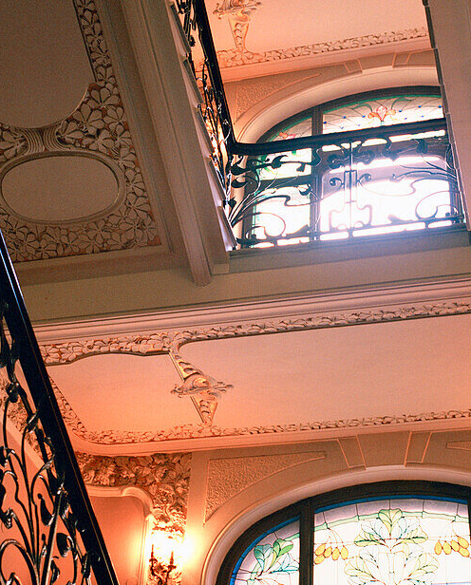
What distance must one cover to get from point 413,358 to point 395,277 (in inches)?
35.7

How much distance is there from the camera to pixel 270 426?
7987 mm

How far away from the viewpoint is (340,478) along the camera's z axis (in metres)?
7.93

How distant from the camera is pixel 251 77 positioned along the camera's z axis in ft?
31.0

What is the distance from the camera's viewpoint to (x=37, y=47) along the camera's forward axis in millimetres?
6015

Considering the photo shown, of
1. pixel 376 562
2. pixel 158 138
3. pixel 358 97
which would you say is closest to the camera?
pixel 158 138

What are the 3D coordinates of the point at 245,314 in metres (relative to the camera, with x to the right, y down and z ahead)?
(0.06, 0.15, 6.51)

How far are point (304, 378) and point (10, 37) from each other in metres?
3.15

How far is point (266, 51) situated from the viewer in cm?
939

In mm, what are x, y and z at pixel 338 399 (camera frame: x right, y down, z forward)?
(786, 816, 7578)

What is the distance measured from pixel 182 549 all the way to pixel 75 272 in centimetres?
243

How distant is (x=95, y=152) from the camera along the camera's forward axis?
632cm

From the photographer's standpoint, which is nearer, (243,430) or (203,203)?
(203,203)

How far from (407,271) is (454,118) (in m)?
1.39

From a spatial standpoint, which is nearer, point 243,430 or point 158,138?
point 158,138

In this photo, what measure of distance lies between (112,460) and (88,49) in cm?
369

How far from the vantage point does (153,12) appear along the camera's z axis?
19.3 feet

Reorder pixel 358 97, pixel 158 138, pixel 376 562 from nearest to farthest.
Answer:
pixel 158 138, pixel 376 562, pixel 358 97

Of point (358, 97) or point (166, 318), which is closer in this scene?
point (166, 318)

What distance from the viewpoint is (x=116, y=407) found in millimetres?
7779

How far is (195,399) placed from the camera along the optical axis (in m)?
7.58

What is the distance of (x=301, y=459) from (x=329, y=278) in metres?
2.13

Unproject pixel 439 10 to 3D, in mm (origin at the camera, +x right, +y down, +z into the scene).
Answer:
(931, -1288, 4549)
